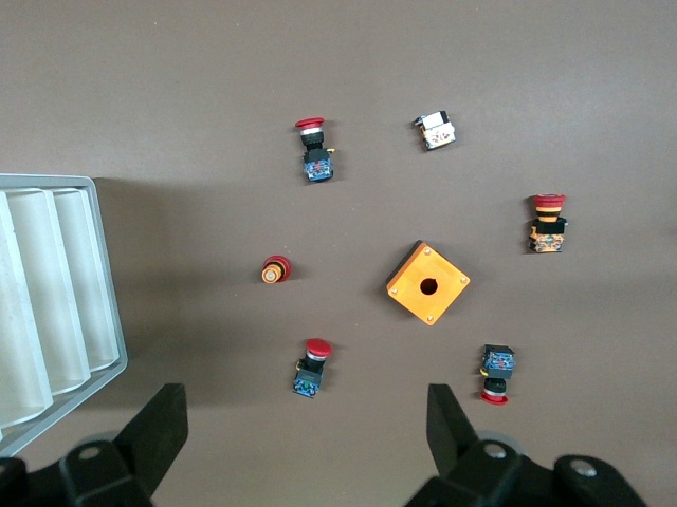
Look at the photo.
Prompt: how far is it the point at <256, 123> to the point at <614, 42>
Report lengths in millimeters.
Response: 460 millimeters

Prompt: Report the depth value at the point at <172, 280>. Report lengths in millimeters.
Response: 585 millimeters

Prompt: Is it more than 200 millimeters from the camera to the point at <138, 115>? Reply YES or NO.
Response: YES

Prompt: How much distance lies between the point at <138, 115> and the point at <172, 280>, point to point, in millimeters?
Response: 228 millimeters

Prompt: Along the viewing direction, how far away is the point at <22, 87>, in millimeters?
Response: 544 millimeters

Prompt: I want to know how far the point at <256, 123> is from the camera. Report lengths in millimeters.
Response: 539 millimeters

Prompt: Distance of the point at <614, 42> from camera < 200 millimeters? Reply YES or NO.
Response: NO

Prompt: Say the depth of the point at <645, 296>. Report lengths in millimeters.
Response: 559 millimeters

